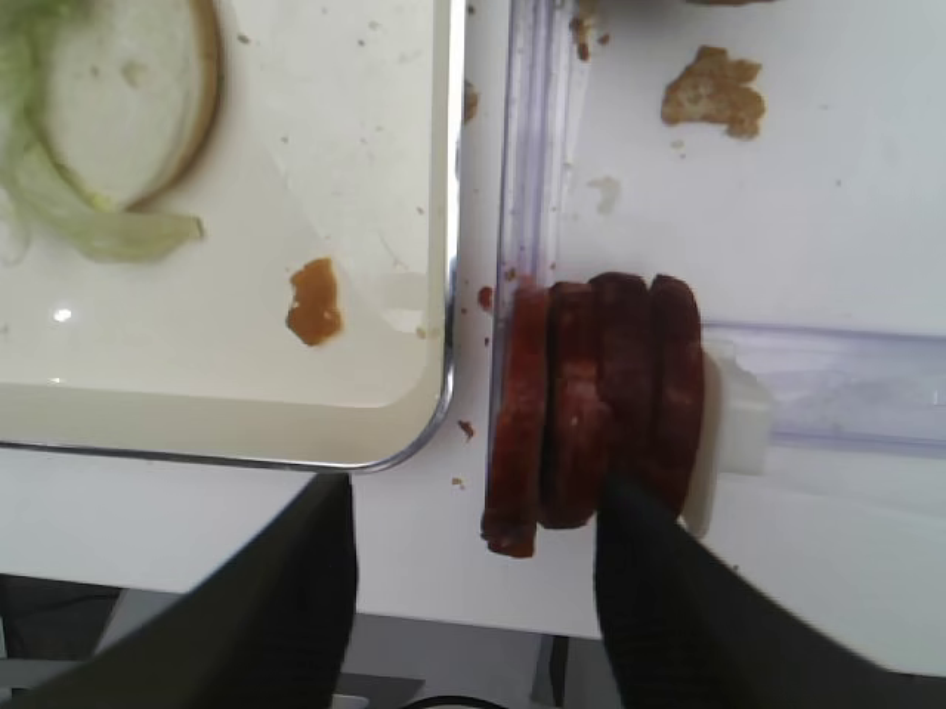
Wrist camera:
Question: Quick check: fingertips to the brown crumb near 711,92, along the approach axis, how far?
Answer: 9.5 centimetres.

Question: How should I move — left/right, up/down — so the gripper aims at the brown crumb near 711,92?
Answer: Right by 6.3 centimetres, then up by 5.7 centimetres.

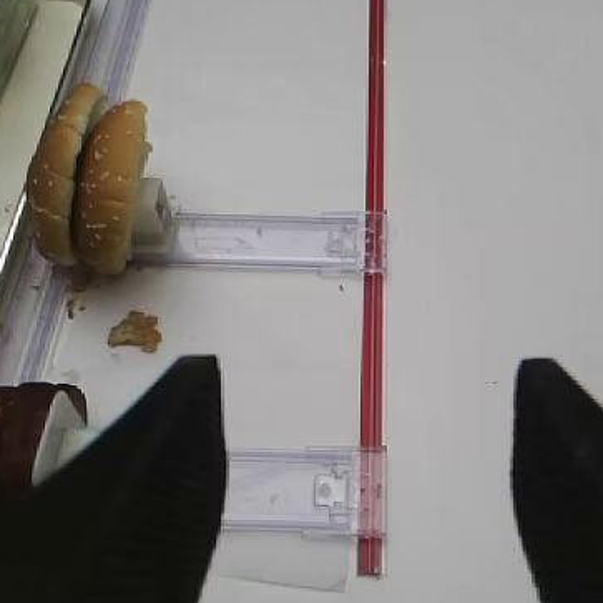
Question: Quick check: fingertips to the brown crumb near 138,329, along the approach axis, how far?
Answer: 25.2 centimetres.

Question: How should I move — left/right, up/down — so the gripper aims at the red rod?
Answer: Right by 0.2 centimetres, then down by 20.3 centimetres.

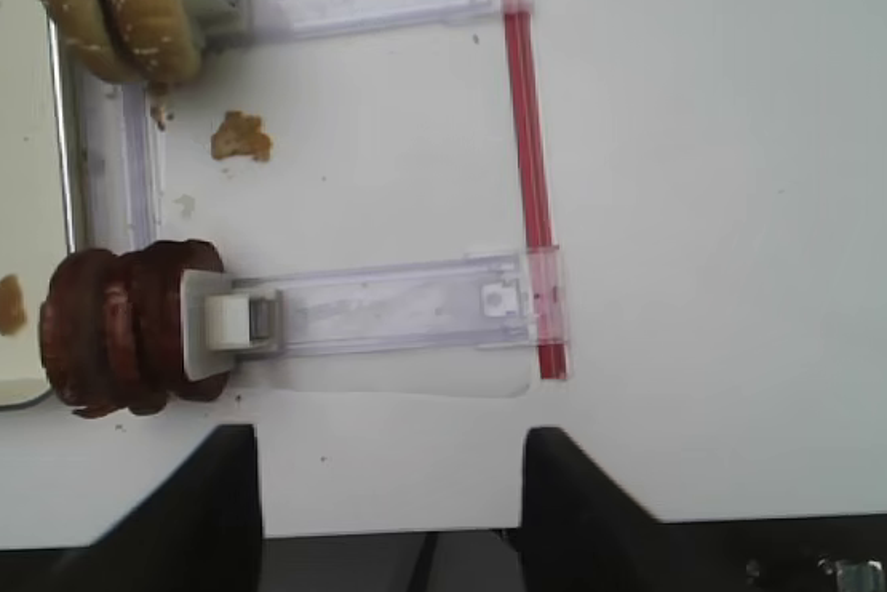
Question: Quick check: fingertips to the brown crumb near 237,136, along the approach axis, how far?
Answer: 22.2 centimetres.

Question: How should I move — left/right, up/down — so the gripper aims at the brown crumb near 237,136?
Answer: Left by 6.4 centimetres, then up by 0.0 centimetres.

